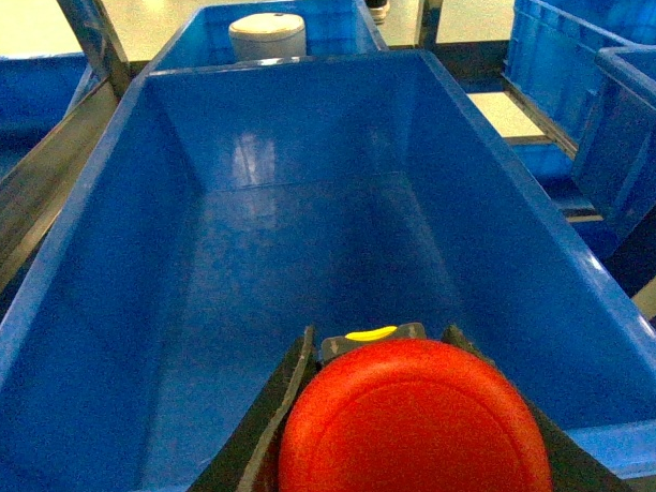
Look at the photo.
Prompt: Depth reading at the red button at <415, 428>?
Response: Around 6.1 cm.

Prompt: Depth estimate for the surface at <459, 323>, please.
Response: Around 43.9 cm.

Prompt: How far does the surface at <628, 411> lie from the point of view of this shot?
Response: Around 22.0 cm.

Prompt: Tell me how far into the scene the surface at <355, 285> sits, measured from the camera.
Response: Around 48.6 cm.

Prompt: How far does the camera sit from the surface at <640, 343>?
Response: Around 21.5 cm.

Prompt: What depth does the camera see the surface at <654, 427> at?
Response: Around 18.4 cm.

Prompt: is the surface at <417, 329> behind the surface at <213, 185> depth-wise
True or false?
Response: False.

